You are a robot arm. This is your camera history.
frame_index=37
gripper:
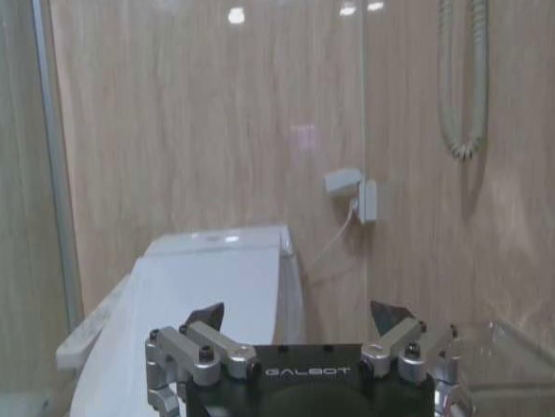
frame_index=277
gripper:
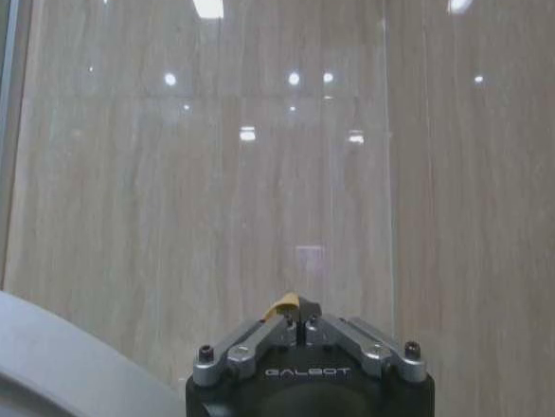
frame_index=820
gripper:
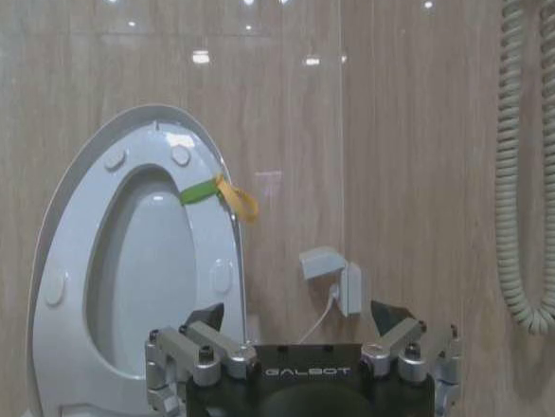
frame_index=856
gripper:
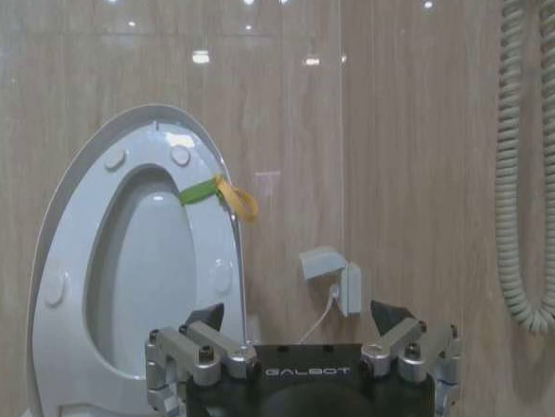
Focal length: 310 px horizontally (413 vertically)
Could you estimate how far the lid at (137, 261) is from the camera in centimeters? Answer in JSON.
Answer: {"result_cm": 62.1}
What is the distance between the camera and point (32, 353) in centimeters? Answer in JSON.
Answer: {"result_cm": 52.8}
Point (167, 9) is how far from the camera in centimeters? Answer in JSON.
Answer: {"result_cm": 88.5}
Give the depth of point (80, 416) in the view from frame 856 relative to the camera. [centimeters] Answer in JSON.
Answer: {"result_cm": 53.2}
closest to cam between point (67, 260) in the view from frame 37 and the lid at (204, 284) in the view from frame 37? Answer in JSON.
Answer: {"result": "lid at (204, 284) in the view from frame 37"}
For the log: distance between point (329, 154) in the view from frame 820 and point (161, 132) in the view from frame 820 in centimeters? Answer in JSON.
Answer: {"result_cm": 48.7}
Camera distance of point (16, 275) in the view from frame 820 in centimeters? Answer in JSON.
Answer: {"result_cm": 83.3}
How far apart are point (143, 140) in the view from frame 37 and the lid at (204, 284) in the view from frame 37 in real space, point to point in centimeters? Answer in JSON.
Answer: {"result_cm": 54.5}
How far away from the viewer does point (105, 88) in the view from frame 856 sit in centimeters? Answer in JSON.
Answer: {"result_cm": 87.4}
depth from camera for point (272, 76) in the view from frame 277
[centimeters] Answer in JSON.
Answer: {"result_cm": 81.0}
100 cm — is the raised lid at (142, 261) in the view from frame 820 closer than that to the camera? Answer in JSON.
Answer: {"result": true}
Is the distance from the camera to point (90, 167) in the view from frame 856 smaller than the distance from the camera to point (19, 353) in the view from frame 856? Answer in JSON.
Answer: {"result": true}
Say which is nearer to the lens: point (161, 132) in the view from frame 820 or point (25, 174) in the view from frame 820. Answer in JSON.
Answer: {"result": "point (161, 132) in the view from frame 820"}
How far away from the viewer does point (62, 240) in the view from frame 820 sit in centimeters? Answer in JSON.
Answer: {"result_cm": 57.6}
